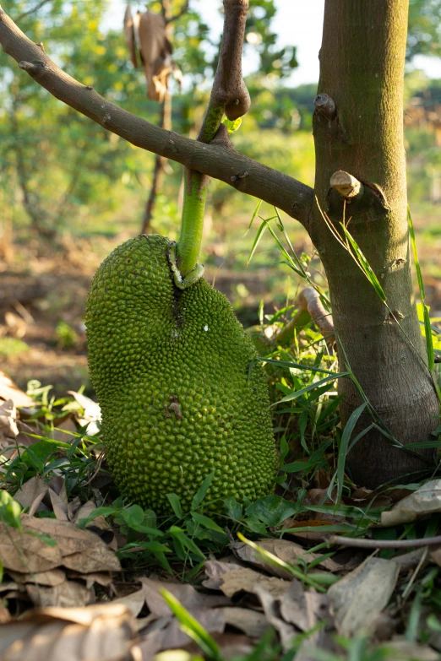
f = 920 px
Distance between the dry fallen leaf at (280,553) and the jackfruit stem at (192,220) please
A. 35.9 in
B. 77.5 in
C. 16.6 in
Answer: C.
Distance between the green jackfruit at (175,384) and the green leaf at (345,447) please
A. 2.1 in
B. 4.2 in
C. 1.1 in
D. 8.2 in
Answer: D.
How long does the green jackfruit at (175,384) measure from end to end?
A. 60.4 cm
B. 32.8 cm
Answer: B.
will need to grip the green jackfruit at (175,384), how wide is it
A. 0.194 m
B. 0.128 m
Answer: A.
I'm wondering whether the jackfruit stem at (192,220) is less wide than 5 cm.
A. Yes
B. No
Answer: A.
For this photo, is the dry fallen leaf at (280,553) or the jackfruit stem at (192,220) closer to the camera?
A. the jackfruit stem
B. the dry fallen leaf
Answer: B.
